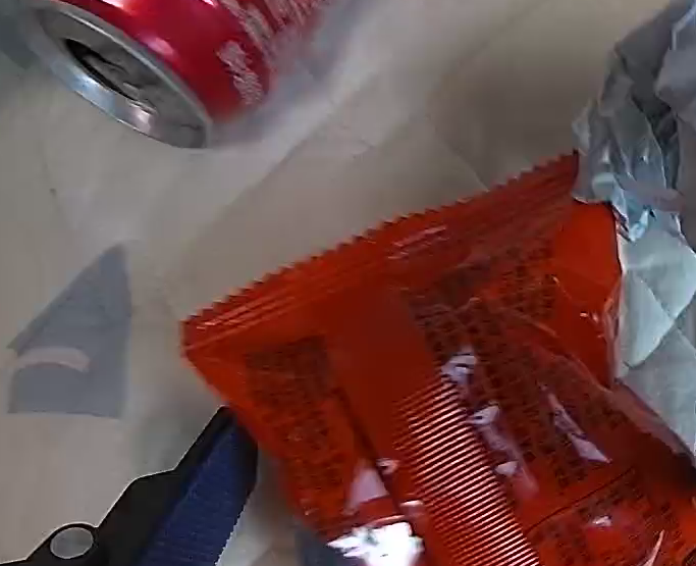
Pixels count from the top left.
What's the camera depth reading for the spot at (110, 57), in millimetres? Number only.
Answer:
119
Estimate how far from the lens the spot at (537, 236) is. [millimetres] Number only.
Answer:
109
Any idea how far the spot at (110, 57) is from the spot at (206, 148), in millimetres? Number only.
Answer:
38
The spot at (381, 430) or the spot at (18, 246), farther from camera?
Answer:
spot at (18, 246)
Tell me the distance between the camera and the spot at (206, 148). [millimetres] Number only.
Answer:
151
Can you tell if the spot at (293, 532) is more than 89mm away from the camera? True or false?
Answer:
true
Looking at this photo, what's the depth of the spot at (491, 18), in millimetres? Number only.
Answer:
150
